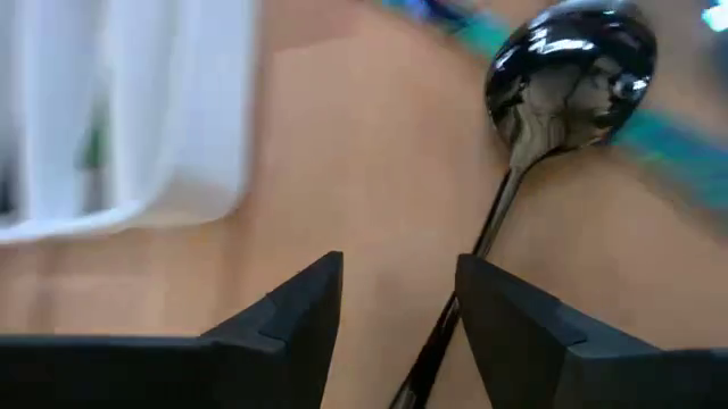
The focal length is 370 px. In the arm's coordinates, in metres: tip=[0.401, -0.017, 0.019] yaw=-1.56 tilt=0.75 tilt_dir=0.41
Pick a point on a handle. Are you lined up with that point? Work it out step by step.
Handle: pixel (448, 330)
Going straight down, the gripper lands at: (415, 279)
Error right in the image ~ 0.010 m
Error up in the image ~ -0.017 m
Image right, in the arm's axes = (cos(yaw), sin(yaw)) = (cos(-1.56), sin(-1.56)) = (0.011, -1.000)
Image up, in the arm's axes = (-sin(yaw), cos(yaw)) = (1.000, 0.011)
Move = error right * image right + error up * image up = 0.010 * (0.011, -1.000) + (-0.017) * (1.000, 0.011) = (-0.017, -0.010) m
Target = tip + move = (0.401, -0.017) + (-0.017, -0.010) = (0.384, -0.027) m
Length of the move = sqrt((-0.017)**2 + (-0.010)**2) = 0.01972 m
Lined up (within 0.02 m)? 0.01972 < 0.02, so yes
